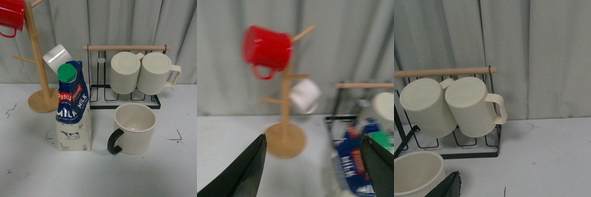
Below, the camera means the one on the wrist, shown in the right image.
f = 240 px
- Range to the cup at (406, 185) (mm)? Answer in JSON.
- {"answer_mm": 412}
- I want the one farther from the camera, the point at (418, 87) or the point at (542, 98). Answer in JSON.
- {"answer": "point at (542, 98)"}
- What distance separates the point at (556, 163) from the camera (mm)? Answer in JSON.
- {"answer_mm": 473}
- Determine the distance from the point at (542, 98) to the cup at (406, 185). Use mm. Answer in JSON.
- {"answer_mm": 354}
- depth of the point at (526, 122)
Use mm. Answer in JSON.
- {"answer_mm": 630}
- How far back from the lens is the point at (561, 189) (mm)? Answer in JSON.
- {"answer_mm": 408}
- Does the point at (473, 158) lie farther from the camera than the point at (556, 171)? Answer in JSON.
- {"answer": true}
